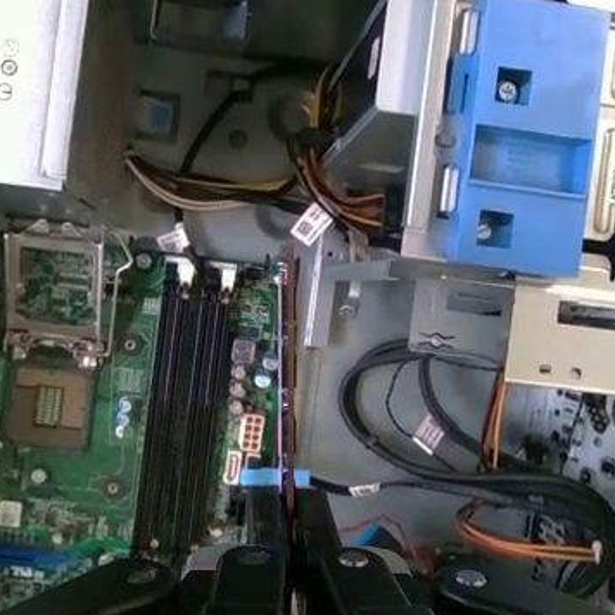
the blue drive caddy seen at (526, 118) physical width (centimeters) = 4.6
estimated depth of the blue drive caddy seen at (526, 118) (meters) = 0.203
